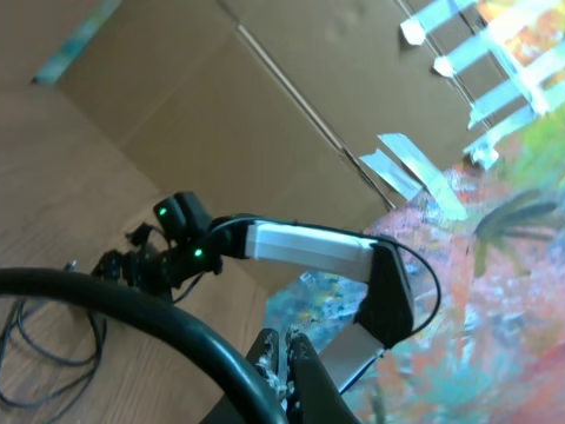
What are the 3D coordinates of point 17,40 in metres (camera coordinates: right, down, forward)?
(-0.502, -0.324, 0.726)

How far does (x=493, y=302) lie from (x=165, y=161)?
1.04 metres

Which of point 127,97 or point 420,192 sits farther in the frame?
point 420,192

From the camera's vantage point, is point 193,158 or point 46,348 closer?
point 46,348

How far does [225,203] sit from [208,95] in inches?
11.09

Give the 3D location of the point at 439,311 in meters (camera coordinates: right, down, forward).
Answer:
(0.485, 0.307, 1.167)

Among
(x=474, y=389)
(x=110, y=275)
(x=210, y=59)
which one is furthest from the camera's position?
(x=474, y=389)

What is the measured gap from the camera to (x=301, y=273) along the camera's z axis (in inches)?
44.23

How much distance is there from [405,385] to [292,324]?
0.47m

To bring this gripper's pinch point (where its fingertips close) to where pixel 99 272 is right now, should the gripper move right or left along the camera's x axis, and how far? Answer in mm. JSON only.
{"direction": "left", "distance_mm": 287}

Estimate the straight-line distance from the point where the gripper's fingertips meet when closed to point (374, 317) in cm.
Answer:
43.3

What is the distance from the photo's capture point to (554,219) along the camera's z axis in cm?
103.8

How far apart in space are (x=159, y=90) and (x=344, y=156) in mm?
490

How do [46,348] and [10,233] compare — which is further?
[10,233]

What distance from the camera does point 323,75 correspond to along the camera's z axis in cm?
91.5

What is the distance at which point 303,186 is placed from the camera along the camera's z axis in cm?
102.0

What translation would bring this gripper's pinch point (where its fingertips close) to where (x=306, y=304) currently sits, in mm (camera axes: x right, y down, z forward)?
(73, 247, 1067)

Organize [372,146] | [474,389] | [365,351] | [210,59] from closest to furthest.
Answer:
[365,351]
[210,59]
[372,146]
[474,389]

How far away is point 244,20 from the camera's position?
880 mm

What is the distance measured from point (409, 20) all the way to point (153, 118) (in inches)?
25.80

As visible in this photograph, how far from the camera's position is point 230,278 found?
103.1cm

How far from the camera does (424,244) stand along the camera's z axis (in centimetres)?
108.3

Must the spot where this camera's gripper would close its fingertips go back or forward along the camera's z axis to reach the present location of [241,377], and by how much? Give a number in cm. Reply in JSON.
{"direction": "back", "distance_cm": 3.5}

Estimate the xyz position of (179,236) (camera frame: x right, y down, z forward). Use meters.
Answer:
(-0.160, 0.038, 0.598)

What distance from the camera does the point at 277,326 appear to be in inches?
46.89

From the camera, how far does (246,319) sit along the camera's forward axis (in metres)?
0.96

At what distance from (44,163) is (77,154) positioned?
104mm
